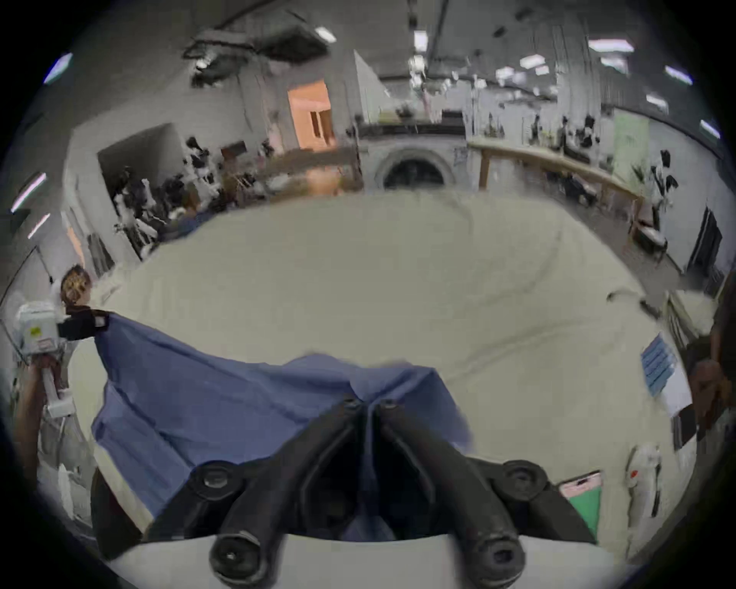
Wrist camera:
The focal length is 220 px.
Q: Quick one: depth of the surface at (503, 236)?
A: 451 millimetres
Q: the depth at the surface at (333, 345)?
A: 293 millimetres
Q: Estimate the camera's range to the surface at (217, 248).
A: 612 millimetres
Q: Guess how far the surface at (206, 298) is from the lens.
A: 410 millimetres
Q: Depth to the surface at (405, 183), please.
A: 1134 millimetres
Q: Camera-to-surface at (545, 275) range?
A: 340 millimetres
